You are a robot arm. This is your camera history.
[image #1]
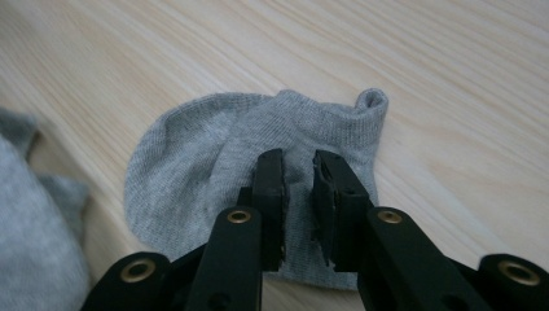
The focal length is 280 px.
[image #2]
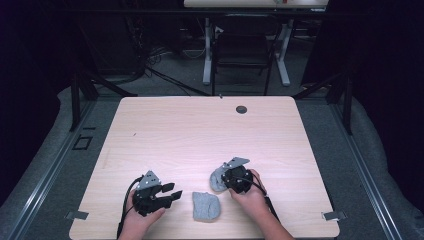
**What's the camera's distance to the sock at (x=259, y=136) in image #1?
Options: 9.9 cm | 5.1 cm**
9.9 cm

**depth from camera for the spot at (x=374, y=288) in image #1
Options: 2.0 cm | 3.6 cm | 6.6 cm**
6.6 cm

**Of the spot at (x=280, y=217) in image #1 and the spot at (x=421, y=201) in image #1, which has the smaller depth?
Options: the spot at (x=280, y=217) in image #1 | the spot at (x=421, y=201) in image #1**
the spot at (x=280, y=217) in image #1

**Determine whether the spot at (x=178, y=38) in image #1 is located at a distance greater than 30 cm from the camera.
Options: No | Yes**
No

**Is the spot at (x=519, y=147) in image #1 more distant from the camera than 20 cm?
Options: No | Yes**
No

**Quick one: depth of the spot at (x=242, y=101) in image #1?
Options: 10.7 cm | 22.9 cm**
10.7 cm

